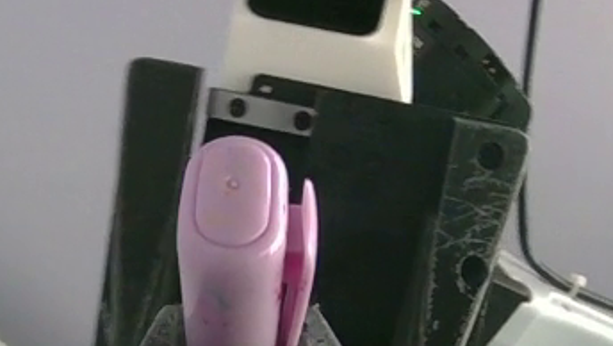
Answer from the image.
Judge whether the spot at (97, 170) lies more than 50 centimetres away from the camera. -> Yes
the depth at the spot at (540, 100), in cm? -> Maybe 72.6 centimetres.
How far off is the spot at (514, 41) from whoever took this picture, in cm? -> Maybe 71.6 centimetres.
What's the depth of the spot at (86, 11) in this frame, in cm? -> It's 72.3 centimetres away.
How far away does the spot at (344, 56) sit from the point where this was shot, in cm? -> About 23.1 centimetres from the camera.
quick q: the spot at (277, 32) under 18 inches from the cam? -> Yes
